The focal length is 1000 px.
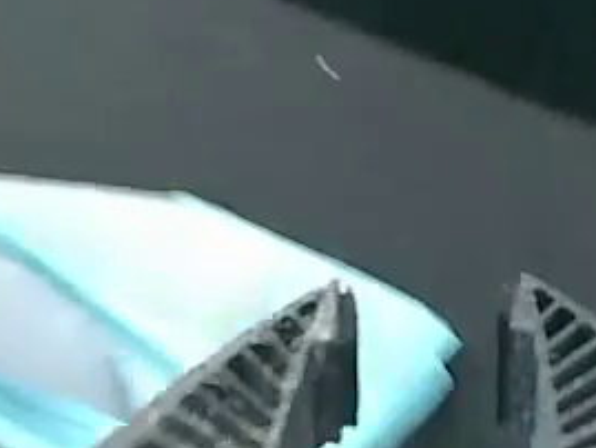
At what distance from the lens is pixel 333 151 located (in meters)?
0.433

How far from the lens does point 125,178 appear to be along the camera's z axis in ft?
1.347

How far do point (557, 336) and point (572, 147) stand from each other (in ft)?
1.150

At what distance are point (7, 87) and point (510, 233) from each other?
0.221 metres

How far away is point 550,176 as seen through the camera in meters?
0.433

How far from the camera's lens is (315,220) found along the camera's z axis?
0.400 m

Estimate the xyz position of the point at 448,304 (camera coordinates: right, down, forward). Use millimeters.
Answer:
(56, 30, 371)

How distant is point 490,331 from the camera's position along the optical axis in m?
0.363

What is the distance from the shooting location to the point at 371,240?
39.4 centimetres

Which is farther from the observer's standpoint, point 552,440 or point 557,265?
point 557,265

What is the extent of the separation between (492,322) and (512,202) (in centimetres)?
7.0

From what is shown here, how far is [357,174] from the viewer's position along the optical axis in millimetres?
423

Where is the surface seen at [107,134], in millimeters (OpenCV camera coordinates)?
(-77, -38, 430)

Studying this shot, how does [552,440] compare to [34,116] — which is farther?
[34,116]

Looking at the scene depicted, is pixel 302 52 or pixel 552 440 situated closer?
pixel 552 440

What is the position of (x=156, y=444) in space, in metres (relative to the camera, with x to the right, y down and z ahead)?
(-0.013, 0.021, 0.103)

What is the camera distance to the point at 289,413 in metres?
0.110

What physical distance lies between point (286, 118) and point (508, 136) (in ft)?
0.333

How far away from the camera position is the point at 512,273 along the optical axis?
1.267ft

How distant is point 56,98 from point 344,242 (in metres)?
0.144

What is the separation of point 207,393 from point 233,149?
0.322 metres
